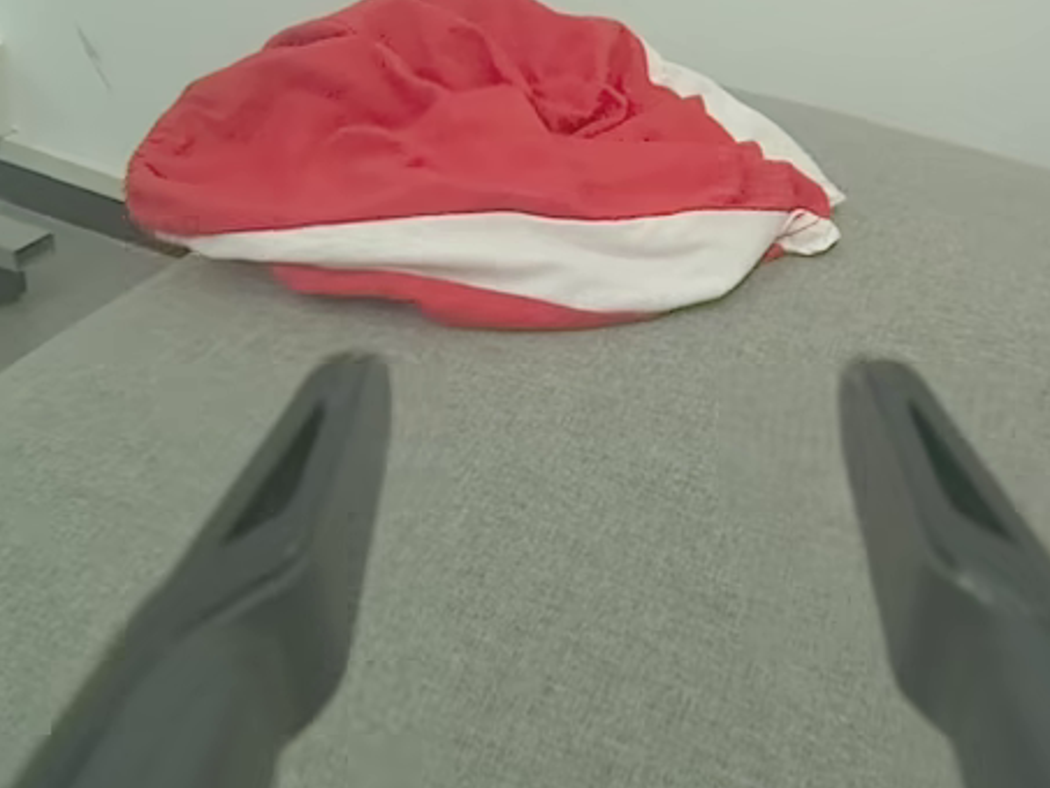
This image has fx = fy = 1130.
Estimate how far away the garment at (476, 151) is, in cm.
41.6
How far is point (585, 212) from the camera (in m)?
0.360
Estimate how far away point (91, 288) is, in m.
0.952
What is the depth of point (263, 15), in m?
0.882
